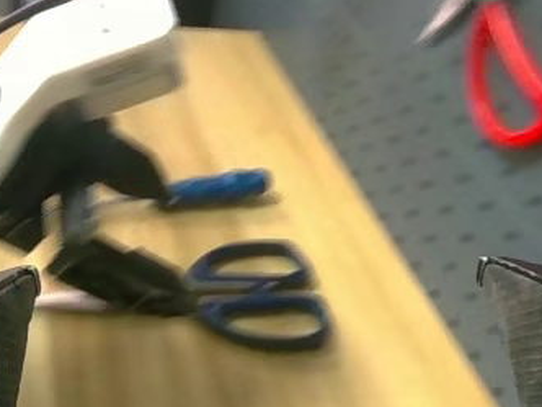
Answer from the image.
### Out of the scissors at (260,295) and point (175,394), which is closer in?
Point (175,394)

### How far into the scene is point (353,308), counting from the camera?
16.0 inches

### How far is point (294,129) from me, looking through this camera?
21.7 inches

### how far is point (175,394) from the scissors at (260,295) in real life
3.3 inches

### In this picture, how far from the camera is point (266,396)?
13.4 inches

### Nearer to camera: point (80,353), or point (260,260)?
Point (80,353)

